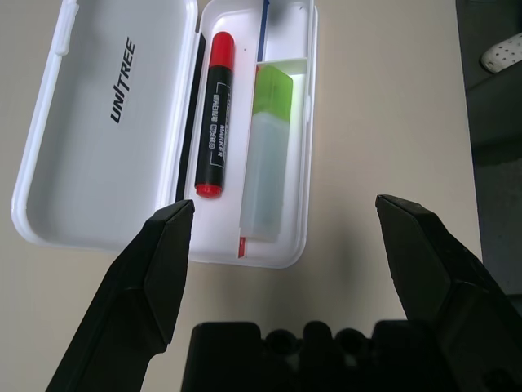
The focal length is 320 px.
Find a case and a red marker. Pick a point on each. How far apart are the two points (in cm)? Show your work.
Case: pixel (109, 158), depth ≈ 17.9 cm
Red marker: pixel (218, 95), depth ≈ 22.2 cm
Offset across the image ≈ 7.3 cm
Depth offset = 22.2 - 17.9 = 4.3 cm
Straight-line distance = sqrt(offset across the image^2 + depth offset^2) = sqrt(7.3^2 + 4.3^2) = 8.5 cm
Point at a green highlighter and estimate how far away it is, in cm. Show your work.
Position in the image: (259, 224)
Opposite edges: (258, 239), (275, 68)
Size in the image = sqrt((275 - 258)^2 + (239 - 68)^2) = 172 px
True size ≈ 11.4 cm
Distance = focal length * true size / size in the image = 320 * 11.4 / 172 = 21.2 cm
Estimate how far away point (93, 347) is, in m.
0.06
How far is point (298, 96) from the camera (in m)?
0.22
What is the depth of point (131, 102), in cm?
19.5
